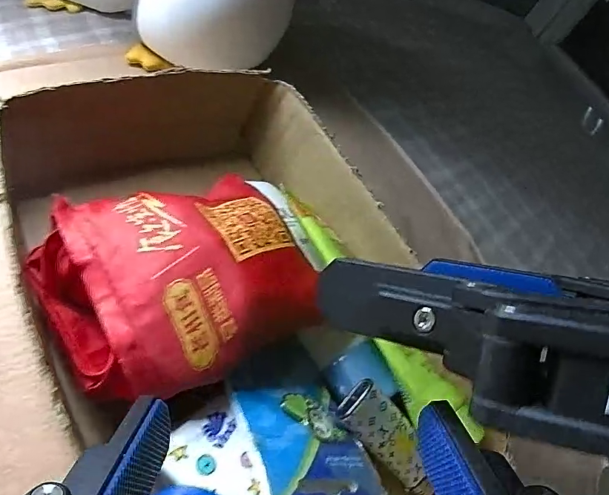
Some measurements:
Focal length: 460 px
Point to the box. Format: JSON Answer: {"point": [143, 131]}
The spot at pixel (303,87) or the spot at pixel (128,438), which one's closer? Format: JSON Answer: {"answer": "spot at pixel (128,438)"}
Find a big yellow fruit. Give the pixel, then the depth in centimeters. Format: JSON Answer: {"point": null, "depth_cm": null}
Estimate the camera's range to the spot at pixel (100,73). Answer in centimeters. Format: JSON Answer: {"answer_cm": 30.5}
